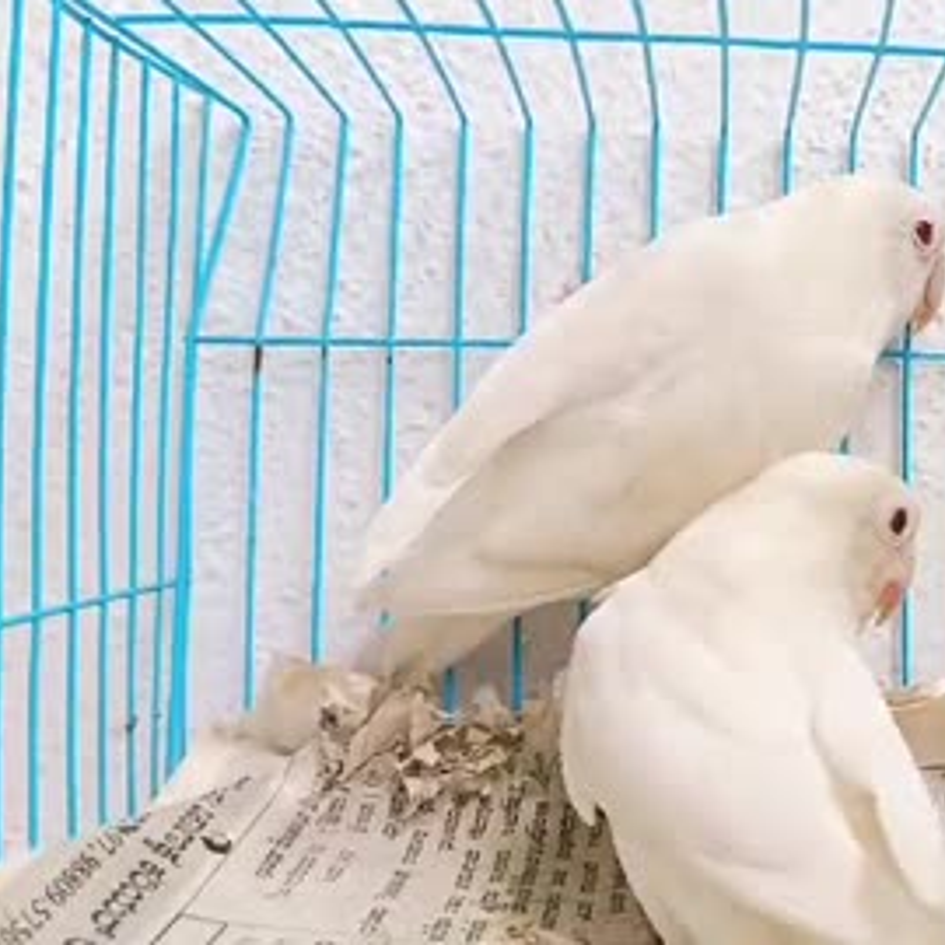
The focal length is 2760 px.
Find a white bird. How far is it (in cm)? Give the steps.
Pixel: (645, 407)
Edges: (358, 659), (925, 204)
Size in pixels = sqrt((925 - 358)**2 + (659 - 204)**2) = 727 px
Real size ~ 14.0 cm
Distance = focal length * real size / size in pixels = 2760 * 14.0 / 727 = 53.1 cm
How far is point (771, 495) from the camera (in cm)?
51.6
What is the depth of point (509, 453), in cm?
53.3
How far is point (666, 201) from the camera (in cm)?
59.4
